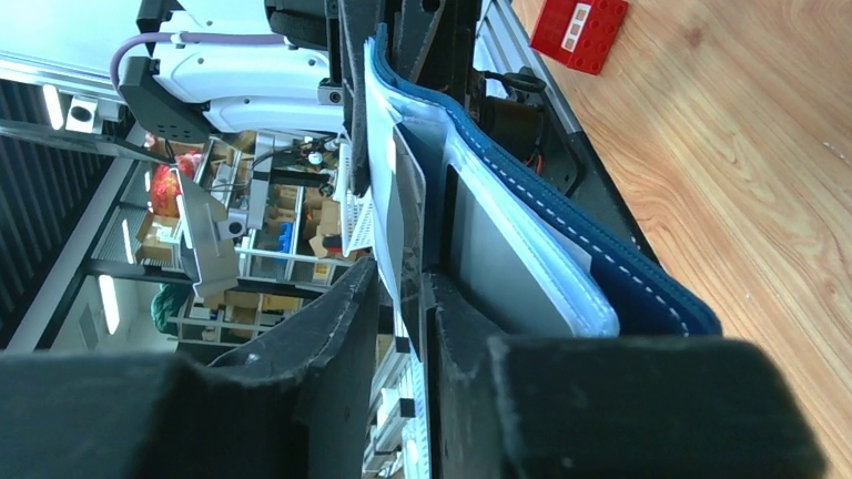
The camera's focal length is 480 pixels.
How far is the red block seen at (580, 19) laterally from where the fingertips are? 14.7 cm to the right.
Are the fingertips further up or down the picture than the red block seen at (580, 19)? Down.
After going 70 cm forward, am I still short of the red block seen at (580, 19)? No.
